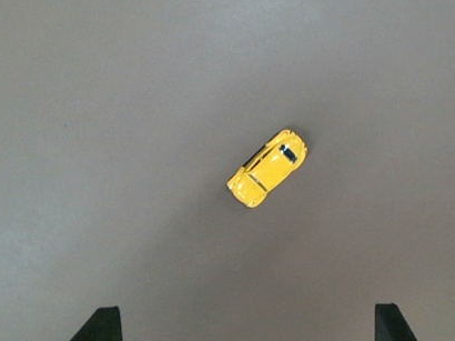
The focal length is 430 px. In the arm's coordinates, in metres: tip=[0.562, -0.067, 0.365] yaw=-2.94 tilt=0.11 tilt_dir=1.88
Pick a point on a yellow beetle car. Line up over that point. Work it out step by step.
Yellow beetle car: pixel (282, 153)
Where the gripper would land: (263, 134)
Error right in the picture ≈ 0.023 m
Error up in the picture ≈ -0.018 m
Picture right, in the arm's axes = (cos(yaw), sin(yaw)) = (cos(-2.94), sin(-2.94)) = (-0.980, -0.200)
Picture up, in the arm's axes = (-sin(yaw), cos(yaw)) = (0.200, -0.980)
Move = error right × picture right + error up × picture up = 0.023 × (-0.980, -0.200) + (-0.018) × (0.200, -0.980) = (-0.026, 0.013) m
New position = tip + move = (0.562, -0.067) + (-0.026, 0.013) = (0.536, -0.054) m
Distance to move = √((-0.026)² + 0.013²) = 0.029 m
Lined up before the move (within 0.02 m)? 0.029 ≥ 0.02, so no
